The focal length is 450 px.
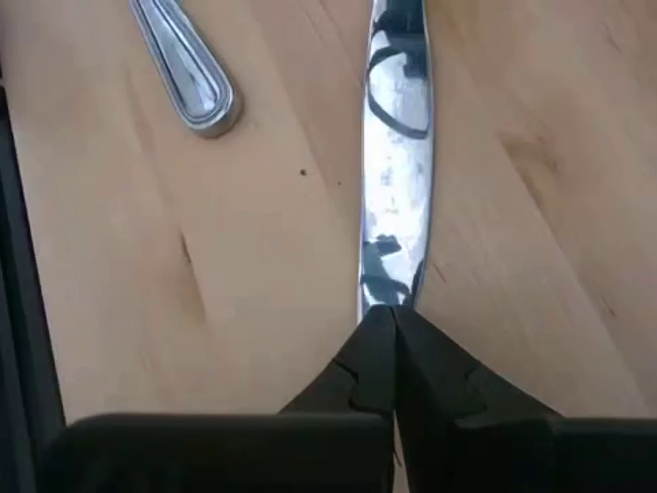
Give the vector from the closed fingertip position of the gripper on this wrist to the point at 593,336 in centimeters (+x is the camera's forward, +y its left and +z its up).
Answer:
(-3.2, -3.1, 0.3)

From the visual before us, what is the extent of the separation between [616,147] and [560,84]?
0.65 inches

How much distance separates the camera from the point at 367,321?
89mm

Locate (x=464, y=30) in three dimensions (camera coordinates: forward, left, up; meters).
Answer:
(0.092, -0.029, 0.046)

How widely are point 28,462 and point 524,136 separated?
0.135 metres

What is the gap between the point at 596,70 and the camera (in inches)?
3.27

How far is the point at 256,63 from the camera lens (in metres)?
0.106

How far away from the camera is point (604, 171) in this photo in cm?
8.0

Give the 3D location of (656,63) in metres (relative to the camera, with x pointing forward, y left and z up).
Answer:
(0.080, -0.063, 0.035)

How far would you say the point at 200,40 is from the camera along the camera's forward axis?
109 mm

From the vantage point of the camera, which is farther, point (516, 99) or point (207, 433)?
point (516, 99)

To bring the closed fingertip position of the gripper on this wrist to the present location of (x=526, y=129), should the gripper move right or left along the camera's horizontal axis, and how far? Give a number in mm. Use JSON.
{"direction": "right", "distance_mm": 22}

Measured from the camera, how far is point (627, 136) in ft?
0.262

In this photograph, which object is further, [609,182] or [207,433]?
[609,182]

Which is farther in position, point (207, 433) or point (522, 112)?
point (522, 112)

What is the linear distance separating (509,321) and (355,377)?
0.109 ft

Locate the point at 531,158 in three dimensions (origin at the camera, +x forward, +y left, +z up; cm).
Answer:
(8.4, -4.0, 1.7)

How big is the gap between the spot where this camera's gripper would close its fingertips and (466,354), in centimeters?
3.3

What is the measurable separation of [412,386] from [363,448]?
0.045m

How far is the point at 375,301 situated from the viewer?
89 millimetres

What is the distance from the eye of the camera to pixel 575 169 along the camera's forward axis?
0.081m

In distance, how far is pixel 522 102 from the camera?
0.283ft

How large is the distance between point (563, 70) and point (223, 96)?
73 mm

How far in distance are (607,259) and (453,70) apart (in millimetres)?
48
